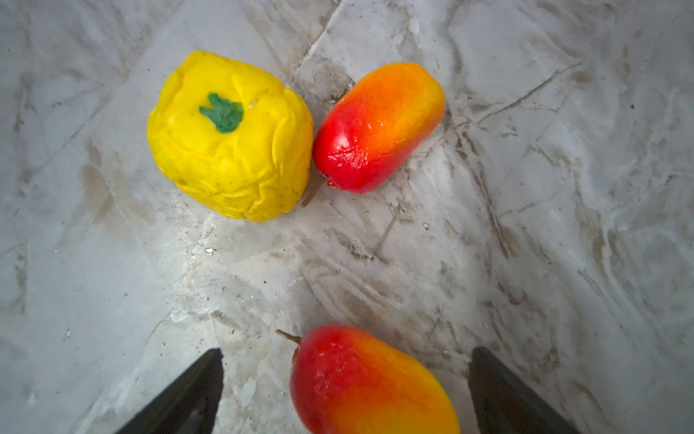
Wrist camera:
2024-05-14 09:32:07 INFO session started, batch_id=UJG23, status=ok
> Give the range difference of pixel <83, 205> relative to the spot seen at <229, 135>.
5.3 cm
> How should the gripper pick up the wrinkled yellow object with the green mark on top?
Hold it gently around its sides so the wrinkled surface isn't squashed.
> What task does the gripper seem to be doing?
It seems to be getting ready to pick up the item between its two fingers.
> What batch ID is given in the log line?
The batch ID is UJG23.
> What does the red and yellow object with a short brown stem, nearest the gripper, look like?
A mango, possibly a fake one
